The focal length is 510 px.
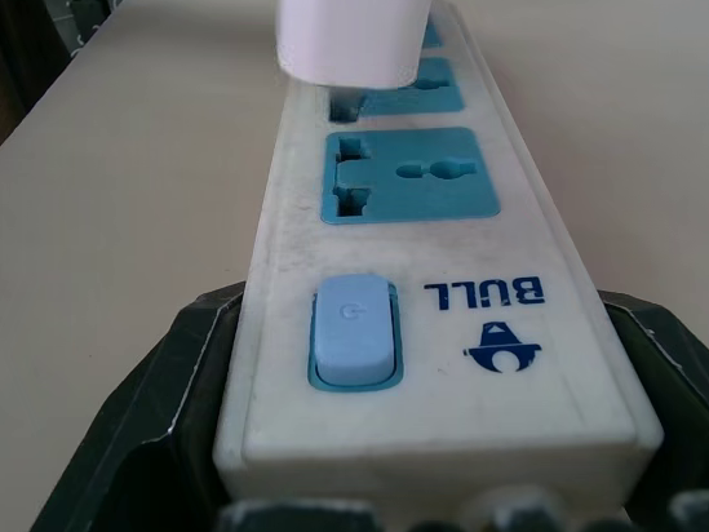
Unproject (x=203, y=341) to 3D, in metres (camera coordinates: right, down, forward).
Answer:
(-0.021, 0.010, 0.071)

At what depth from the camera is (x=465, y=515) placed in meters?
0.07

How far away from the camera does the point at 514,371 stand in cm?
6.6

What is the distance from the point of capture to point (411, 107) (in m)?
0.12

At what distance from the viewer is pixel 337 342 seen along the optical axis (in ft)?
0.22

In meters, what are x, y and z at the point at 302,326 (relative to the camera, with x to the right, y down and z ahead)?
(-0.007, 0.009, 0.073)

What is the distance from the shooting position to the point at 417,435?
2.42 inches

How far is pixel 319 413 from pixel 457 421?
0.02 m

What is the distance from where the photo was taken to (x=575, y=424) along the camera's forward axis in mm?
61

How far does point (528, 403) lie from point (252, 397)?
0.114ft

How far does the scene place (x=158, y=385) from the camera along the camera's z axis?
0.211ft

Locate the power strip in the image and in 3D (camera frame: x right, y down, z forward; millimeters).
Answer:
(410,289), at (8, 4, 77)

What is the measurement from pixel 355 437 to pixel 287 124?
78mm

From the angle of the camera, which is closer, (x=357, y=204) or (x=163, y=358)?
(x=163, y=358)

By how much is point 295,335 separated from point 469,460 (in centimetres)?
2.8

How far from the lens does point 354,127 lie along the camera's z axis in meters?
0.11

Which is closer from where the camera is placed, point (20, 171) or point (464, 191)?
point (464, 191)

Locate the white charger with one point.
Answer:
(351, 14)

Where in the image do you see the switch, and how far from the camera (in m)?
[351,329], 0.069 m

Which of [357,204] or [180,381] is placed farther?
[357,204]
